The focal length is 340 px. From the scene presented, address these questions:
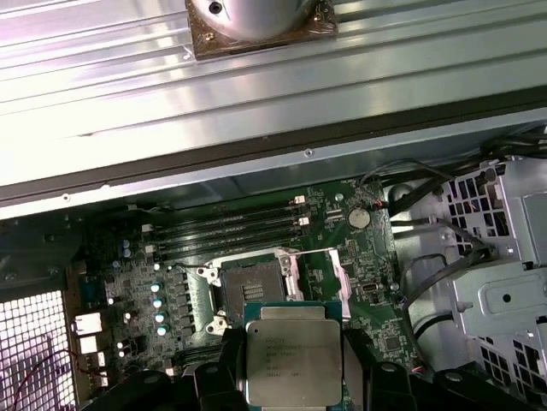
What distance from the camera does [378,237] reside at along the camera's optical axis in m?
0.33

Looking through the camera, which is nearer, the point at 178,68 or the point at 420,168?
the point at 420,168

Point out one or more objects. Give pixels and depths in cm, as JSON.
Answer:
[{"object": "silvery square cpu", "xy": [292, 355], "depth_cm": 14.8}, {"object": "cpu cover", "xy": [317, 275], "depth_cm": 32.7}]

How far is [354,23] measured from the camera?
0.37 meters

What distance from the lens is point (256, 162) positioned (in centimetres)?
18.6

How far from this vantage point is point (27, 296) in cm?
25.6

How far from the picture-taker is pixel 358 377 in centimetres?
11.8

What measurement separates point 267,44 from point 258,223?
0.645 feet

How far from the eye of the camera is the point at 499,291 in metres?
0.24

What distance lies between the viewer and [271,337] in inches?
5.85

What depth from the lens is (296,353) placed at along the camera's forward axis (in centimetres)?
14.8

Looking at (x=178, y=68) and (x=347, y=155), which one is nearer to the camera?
(x=347, y=155)

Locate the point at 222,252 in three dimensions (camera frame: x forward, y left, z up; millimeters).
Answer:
(330, 50, -41)

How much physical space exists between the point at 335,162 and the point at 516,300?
165mm

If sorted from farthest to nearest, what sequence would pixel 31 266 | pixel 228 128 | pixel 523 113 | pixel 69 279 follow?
pixel 228 128, pixel 69 279, pixel 31 266, pixel 523 113

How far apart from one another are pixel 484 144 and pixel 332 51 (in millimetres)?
185

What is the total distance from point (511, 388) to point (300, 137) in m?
0.28

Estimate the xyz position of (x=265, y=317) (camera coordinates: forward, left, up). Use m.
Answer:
(0.151, 0.004, -0.048)
